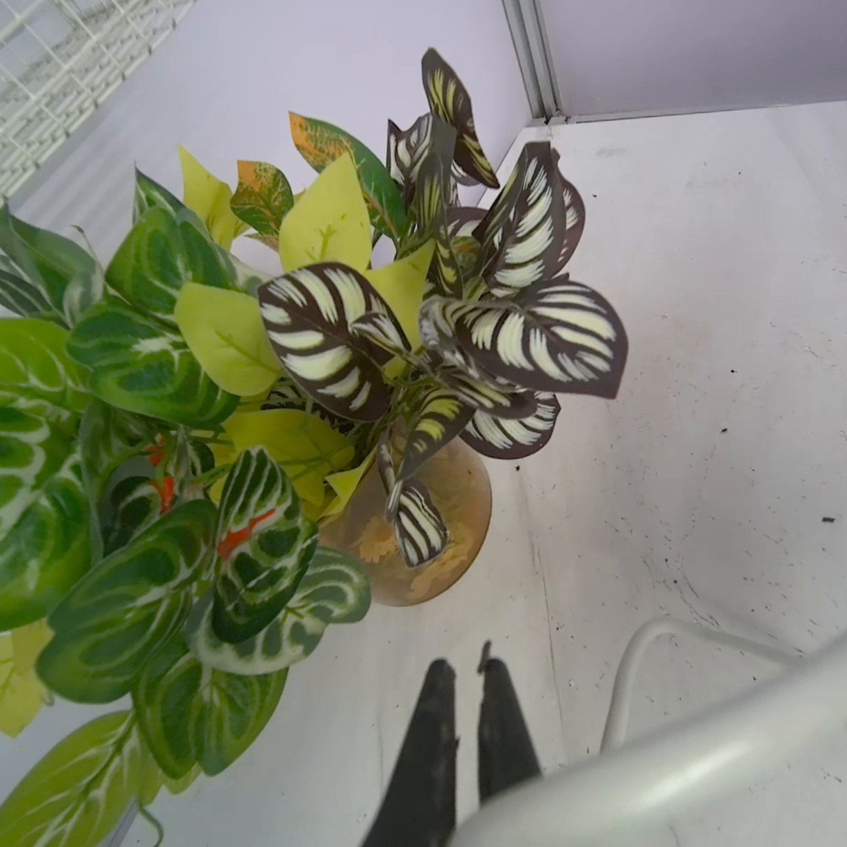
left or right from the fingertips to the leafy plant near (104,454) ... Left.
Up/down (gripper camera) from the gripper's centerline to the leafy plant near (104,454) ... Up.
fingertip plane to the leafy plant near (104,454) ... 66 mm.
